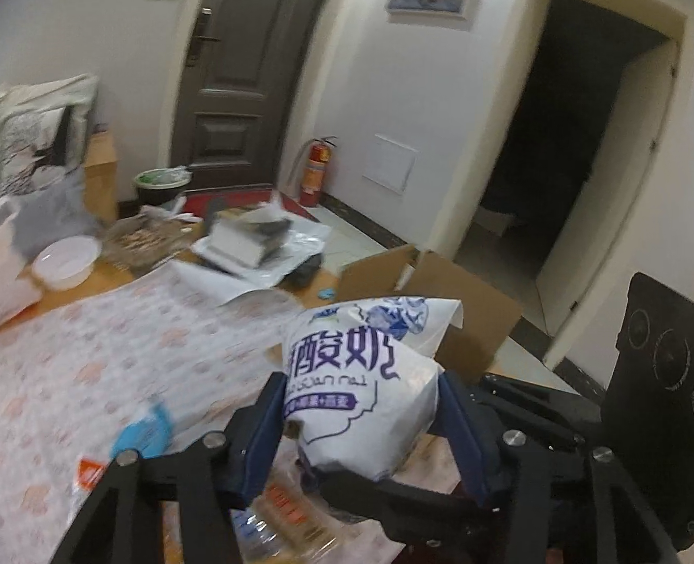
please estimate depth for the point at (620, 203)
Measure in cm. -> The camera is 115.0 centimeters from the point at (620, 203).
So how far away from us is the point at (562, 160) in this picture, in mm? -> I'd say 1950 millimeters.
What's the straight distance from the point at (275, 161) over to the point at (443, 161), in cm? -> It comes to 132.0 centimeters.
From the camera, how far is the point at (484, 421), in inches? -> About 3.2 inches.
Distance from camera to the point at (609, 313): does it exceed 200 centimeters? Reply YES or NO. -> NO
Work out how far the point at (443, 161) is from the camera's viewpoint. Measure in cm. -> Approximately 152.9 centimeters.
